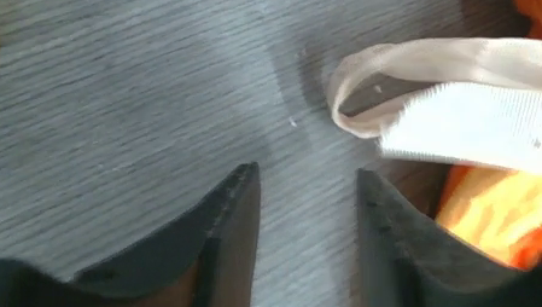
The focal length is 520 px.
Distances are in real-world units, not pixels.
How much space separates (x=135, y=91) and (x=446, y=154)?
91 mm

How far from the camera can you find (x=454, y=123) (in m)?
0.14

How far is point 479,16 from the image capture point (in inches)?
7.64

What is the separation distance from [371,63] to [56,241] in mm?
106

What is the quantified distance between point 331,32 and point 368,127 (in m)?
0.04

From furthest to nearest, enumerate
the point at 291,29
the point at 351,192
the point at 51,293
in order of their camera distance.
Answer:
the point at 351,192 > the point at 291,29 > the point at 51,293

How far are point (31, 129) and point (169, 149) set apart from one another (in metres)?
0.04

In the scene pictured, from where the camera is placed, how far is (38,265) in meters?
0.16

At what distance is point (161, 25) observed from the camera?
15.2cm

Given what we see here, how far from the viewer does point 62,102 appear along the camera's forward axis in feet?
0.49

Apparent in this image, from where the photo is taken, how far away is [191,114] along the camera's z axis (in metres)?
0.16

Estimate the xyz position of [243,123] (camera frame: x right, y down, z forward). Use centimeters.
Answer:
(-0.9, -1.0, 17.0)

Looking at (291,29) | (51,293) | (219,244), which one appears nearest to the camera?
(51,293)

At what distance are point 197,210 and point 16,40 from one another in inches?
2.86

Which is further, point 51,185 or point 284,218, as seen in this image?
point 284,218

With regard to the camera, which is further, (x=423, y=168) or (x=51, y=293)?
(x=423, y=168)

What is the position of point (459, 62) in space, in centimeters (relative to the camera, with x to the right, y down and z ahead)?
(5.3, -2.6, 14.1)

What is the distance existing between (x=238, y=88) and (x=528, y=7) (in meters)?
0.11

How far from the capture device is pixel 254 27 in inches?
6.41

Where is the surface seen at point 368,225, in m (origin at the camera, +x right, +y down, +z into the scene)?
(0.022, 0.016, 0.115)

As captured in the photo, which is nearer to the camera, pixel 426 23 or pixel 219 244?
pixel 219 244

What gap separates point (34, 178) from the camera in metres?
0.15

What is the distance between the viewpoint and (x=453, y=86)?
137 millimetres
